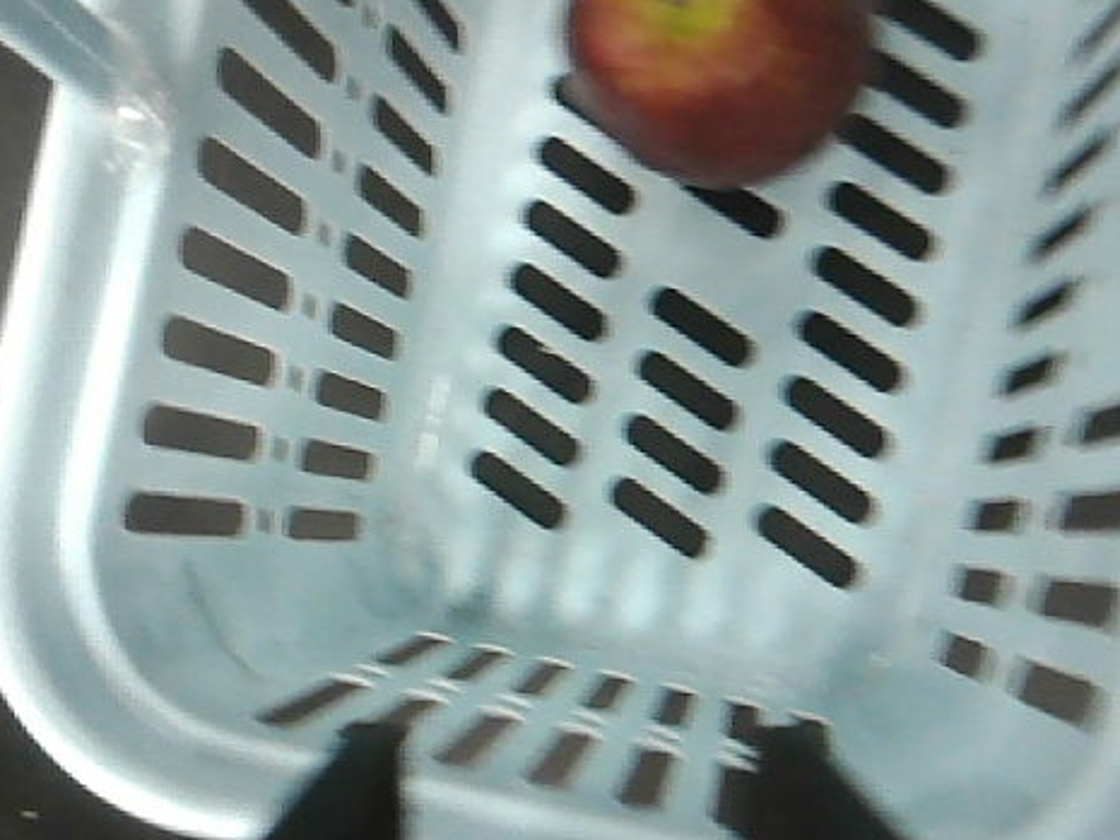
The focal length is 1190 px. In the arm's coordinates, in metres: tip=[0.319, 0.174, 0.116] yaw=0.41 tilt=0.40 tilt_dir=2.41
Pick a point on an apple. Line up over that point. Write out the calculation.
Apple: at (718, 78)
Where the gripper would land: (690, 626)
Error right in the image: about 0.007 m
Error up in the image: about 0.126 m
Image right, in the arm's axes = (cos(yaw), sin(yaw)) = (cos(0.41), sin(0.41)) = (0.917, 0.399)
Image up, in the arm's axes = (-sin(yaw), cos(yaw)) = (-0.399, 0.917)
Move = error right * image right + error up * image up = 0.007 * (0.917, 0.399) + 0.126 * (-0.399, 0.917) = (-0.044, 0.118) m
Goal = tip + move = (0.319, 0.174) + (-0.044, 0.118) = (0.275, 0.292) m
Distance to move = sqrt((-0.044)^2 + 0.118^2) = 0.126 m
Already lined up (within 0.02 m)? 0.126 >= 0.02, so no
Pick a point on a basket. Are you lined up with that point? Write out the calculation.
Basket: at (478, 434)
Where the gripper would land: (690, 626)
Error right in the image: about -0.059 m
Error up in the image: about 0.051 m
Image right, in the arm's axes = (cos(yaw), sin(yaw)) = (cos(0.41), sin(0.41)) = (0.917, 0.399)
Image up, in the arm's axes = (-sin(yaw), cos(yaw)) = (-0.399, 0.917)
Move = error right * image right + error up * image up = -0.059 * (0.917, 0.399) + 0.051 * (-0.399, 0.917) = (-0.074, 0.023) m
Goal = tip + move = (0.319, 0.174) + (-0.074, 0.023) = (0.245, 0.197) m
Distance to move = sqrt((-0.074)^2 + 0.023^2) = 0.077 m
Lined up (within 0.02 m)? 0.077 >= 0.02, so no
